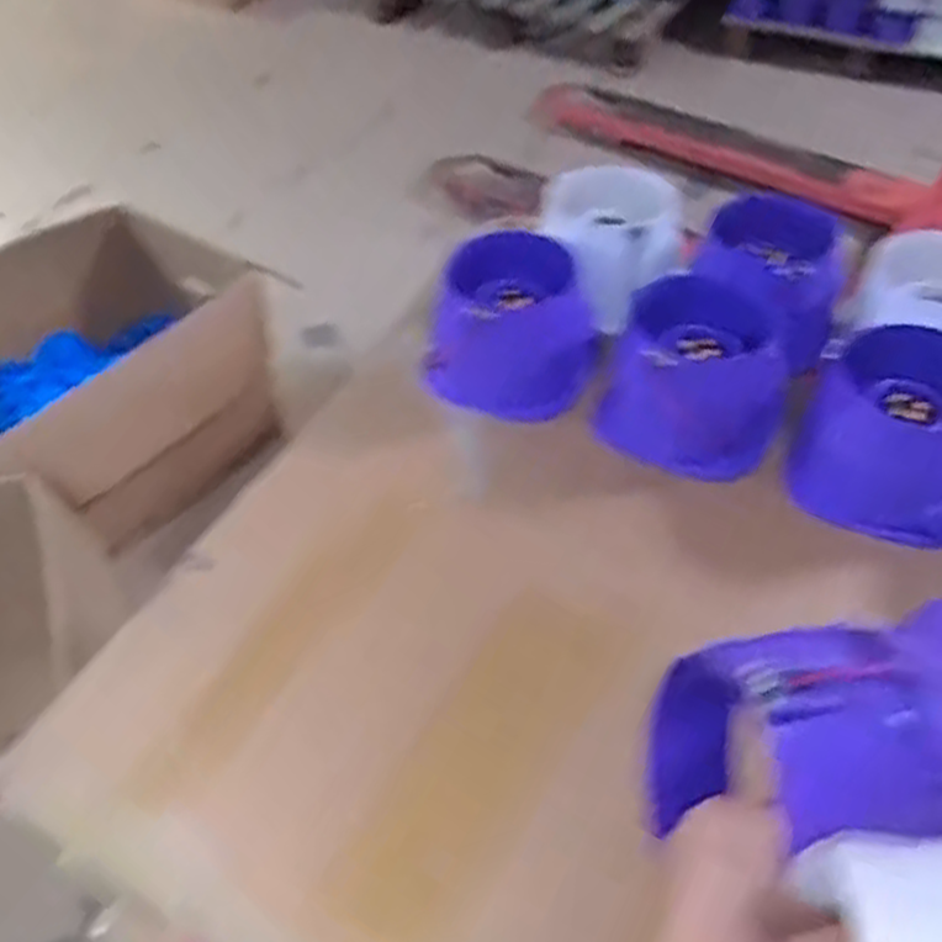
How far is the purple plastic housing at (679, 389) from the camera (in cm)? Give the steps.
Endpoints: (731, 285), (669, 471)
Physical size ≈ 15.6 cm
Size in the image = √((731 - 669)² + (471 - 285)²) = 196 px
Focal length ≈ 990 px
Depth = focal length × physical size / size in the image = 990 × 15.6 / 196 = 78.8 cm
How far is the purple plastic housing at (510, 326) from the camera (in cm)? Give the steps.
Endpoints: (515, 229), (515, 421)
Physical size ≈ 15.8 cm
Size in the image = 421 - 229 = 192 px
Depth = focal length × physical size / size in the image = 990 × 15.8 / 192 = 81.5 cm
